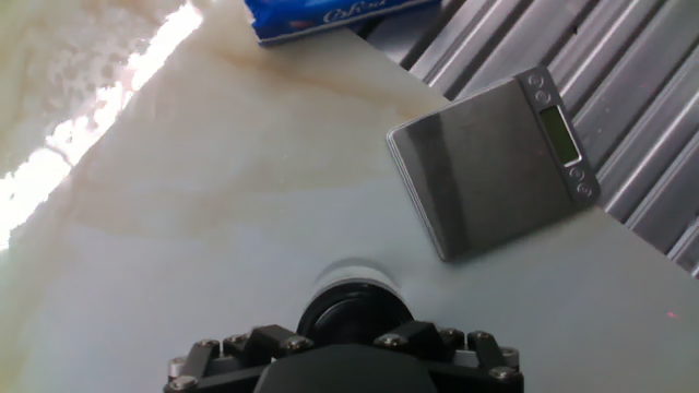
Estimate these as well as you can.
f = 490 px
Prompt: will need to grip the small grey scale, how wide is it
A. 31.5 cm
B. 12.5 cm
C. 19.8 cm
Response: B

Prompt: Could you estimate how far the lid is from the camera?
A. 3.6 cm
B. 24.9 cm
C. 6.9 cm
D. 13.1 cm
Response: B

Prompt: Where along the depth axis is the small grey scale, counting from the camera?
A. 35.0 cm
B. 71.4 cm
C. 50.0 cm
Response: A

